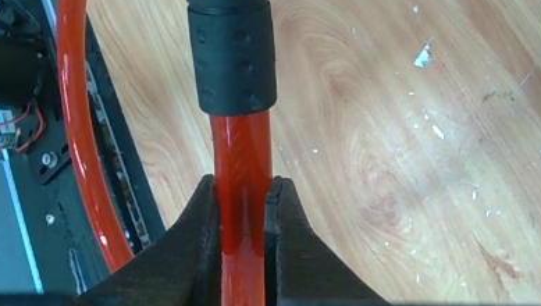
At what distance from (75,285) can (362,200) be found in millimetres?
273

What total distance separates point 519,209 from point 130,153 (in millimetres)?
297

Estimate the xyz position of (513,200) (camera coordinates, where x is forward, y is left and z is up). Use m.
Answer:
(0.297, -0.121, -0.024)

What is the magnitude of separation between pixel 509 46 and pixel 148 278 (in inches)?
10.46

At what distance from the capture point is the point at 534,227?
0.955 feet

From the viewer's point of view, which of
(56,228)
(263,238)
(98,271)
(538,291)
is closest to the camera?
(263,238)

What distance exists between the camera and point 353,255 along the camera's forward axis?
0.35 m

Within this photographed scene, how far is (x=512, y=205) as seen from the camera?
29.7 centimetres

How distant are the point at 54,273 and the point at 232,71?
45.7 centimetres

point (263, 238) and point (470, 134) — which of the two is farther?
point (470, 134)

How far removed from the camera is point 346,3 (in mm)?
358

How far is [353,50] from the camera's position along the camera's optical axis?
355 mm

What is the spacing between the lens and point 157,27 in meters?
0.46

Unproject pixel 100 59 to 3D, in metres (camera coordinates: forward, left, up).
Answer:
(0.501, 0.143, 0.080)

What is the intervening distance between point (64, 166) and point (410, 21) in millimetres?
324

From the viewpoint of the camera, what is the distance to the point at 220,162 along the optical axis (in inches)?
4.99

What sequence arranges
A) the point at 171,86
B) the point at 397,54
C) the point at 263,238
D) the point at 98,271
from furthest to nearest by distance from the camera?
the point at 98,271, the point at 171,86, the point at 397,54, the point at 263,238

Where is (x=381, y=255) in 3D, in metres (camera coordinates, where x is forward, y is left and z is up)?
(0.340, -0.063, -0.057)

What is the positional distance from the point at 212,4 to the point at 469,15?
9.48 inches

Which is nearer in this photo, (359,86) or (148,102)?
(359,86)

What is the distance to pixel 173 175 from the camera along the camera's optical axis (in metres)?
0.44

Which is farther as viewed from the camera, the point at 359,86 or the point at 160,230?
the point at 160,230

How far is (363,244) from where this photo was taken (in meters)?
0.35
